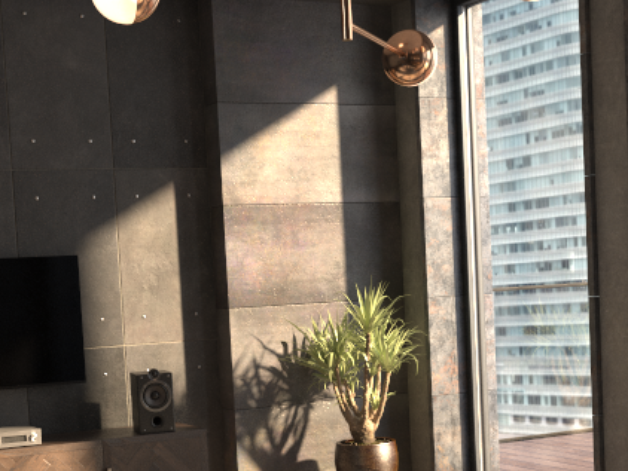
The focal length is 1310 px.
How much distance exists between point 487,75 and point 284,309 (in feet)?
6.00

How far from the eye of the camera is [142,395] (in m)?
7.16

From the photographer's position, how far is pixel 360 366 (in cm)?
810

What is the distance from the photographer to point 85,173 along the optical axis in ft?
24.8

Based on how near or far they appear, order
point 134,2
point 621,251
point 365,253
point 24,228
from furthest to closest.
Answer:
point 365,253 > point 24,228 > point 621,251 > point 134,2

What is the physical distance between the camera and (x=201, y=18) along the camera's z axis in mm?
7904

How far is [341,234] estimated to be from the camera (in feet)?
26.5

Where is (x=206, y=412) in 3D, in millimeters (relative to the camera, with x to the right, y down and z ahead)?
(-647, 1062, 7828)

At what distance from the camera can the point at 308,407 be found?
7.92 m

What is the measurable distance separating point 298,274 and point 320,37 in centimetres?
143

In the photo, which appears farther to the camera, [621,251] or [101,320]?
[101,320]

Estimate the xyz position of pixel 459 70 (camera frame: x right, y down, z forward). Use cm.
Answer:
(88, -98, 805)

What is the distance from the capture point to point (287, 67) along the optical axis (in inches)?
314

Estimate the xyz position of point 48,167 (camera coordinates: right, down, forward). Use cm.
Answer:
(-149, -37, 748)

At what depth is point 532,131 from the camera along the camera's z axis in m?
7.48

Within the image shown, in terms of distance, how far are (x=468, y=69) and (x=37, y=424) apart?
329 cm

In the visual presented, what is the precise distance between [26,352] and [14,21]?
5.99 feet

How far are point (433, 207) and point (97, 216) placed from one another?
2.00 m

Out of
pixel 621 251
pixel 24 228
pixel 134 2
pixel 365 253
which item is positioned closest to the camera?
pixel 134 2

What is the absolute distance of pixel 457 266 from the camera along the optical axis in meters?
8.05

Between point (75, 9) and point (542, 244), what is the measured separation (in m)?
2.94

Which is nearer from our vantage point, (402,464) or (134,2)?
(134,2)
